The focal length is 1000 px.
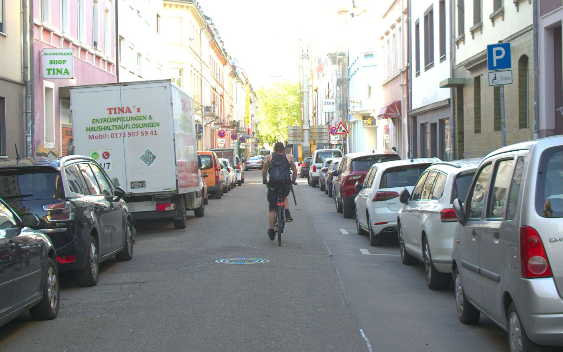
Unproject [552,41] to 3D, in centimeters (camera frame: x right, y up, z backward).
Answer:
(560, 267, -2060)

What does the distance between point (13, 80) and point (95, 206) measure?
1197 cm

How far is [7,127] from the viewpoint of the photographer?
933 inches

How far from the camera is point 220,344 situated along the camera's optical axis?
8.08 meters

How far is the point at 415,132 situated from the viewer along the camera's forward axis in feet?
145

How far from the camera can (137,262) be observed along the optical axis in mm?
14759

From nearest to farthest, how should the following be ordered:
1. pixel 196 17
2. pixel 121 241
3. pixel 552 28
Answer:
pixel 121 241
pixel 552 28
pixel 196 17

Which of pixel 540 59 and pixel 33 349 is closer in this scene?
pixel 33 349

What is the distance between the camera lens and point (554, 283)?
21.3 ft

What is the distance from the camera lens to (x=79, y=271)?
40.4 feet

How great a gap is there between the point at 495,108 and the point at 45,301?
62.3ft

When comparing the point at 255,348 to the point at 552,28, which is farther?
the point at 552,28

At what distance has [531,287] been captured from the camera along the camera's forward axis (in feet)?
21.4

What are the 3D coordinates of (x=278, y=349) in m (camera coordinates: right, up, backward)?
(-0.01, -1.37, -7.84)

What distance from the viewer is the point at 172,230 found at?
21.6m

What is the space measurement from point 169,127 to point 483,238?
13673 millimetres

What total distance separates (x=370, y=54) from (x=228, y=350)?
208 feet

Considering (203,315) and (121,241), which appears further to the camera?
(121,241)

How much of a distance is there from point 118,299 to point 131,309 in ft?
2.31

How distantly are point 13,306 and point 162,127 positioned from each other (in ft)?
42.9

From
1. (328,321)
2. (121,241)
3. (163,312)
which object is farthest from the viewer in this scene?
(121,241)

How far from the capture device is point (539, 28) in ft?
70.8

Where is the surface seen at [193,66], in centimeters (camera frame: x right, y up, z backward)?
(-598, 738, -7025)
